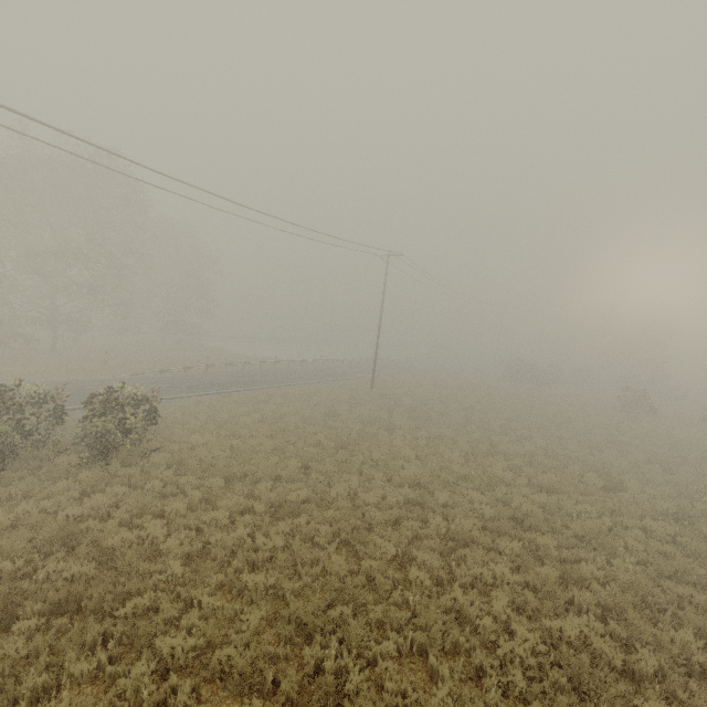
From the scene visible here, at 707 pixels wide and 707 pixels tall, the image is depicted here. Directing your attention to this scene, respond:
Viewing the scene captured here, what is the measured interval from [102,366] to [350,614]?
29.1 meters

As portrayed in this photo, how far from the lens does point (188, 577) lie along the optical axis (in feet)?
24.6

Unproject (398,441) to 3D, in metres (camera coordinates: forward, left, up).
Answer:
(17.23, -2.18, -4.28)

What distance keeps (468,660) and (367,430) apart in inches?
496

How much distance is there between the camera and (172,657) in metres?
5.93

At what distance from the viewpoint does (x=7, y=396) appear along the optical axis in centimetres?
1130

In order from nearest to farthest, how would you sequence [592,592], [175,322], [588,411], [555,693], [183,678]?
1. [183,678]
2. [555,693]
3. [592,592]
4. [588,411]
5. [175,322]

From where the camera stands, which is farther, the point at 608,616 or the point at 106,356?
the point at 106,356

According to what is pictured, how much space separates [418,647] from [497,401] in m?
27.7

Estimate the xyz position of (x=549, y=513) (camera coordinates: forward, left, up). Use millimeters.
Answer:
(12148, -6739, -5486)

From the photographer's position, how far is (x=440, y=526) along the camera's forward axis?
10.2 m

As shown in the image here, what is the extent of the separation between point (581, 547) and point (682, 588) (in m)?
2.29

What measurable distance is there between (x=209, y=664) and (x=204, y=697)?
40cm

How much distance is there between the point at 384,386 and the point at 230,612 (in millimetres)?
28182

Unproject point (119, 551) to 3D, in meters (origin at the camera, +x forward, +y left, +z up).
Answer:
(8.03, 5.31, -4.51)

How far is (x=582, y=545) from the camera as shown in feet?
33.8

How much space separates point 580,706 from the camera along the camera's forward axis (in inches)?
232

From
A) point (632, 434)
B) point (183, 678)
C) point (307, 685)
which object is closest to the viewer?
point (307, 685)

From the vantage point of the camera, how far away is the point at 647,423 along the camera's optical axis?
28.5 meters

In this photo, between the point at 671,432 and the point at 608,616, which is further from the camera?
the point at 671,432

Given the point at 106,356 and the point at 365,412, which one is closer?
the point at 365,412
